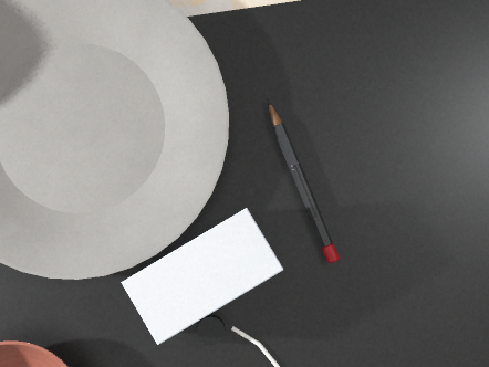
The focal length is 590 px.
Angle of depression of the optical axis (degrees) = 84 degrees
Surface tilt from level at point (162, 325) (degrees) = 0 degrees
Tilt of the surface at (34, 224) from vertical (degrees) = 69 degrees
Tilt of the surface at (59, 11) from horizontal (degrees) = 26 degrees
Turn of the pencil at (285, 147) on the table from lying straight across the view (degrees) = 68 degrees
